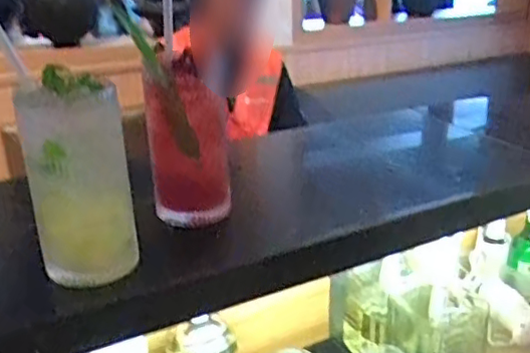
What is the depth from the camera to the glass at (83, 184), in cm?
48.2
